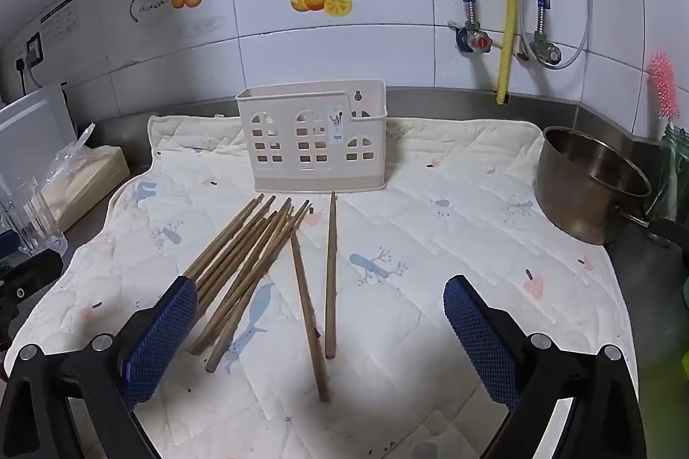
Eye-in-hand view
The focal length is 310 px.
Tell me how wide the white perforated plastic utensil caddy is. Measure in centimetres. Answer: 18.5
